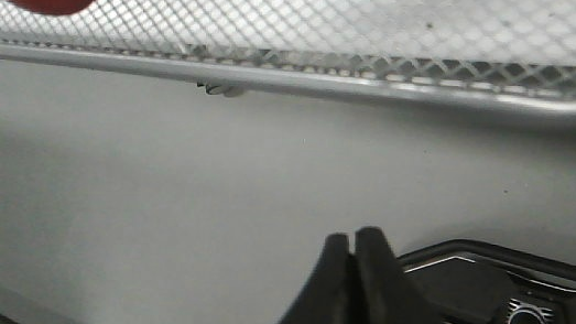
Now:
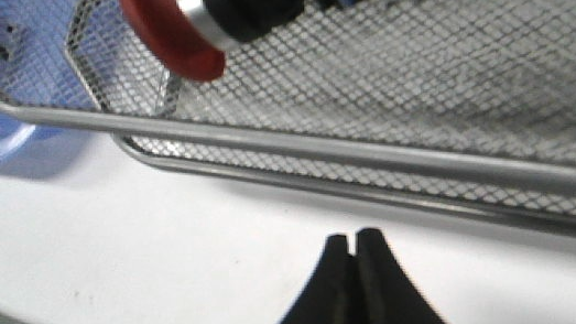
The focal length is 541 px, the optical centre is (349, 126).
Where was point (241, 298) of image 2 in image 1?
out of view
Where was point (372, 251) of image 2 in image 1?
on the gripper
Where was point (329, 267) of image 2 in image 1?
on the gripper
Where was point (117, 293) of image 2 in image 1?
out of view
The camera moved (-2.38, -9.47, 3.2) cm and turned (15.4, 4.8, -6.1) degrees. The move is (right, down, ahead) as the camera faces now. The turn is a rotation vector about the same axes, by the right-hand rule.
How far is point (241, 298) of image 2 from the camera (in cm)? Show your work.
Same point in image 1: out of view, so can't triangulate
Estimated depth ≈ 24.0 cm
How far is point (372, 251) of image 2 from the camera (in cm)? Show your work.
Same point in image 1: it moves with the camera, so can't triangulate
Estimated depth ≈ 10.1 cm
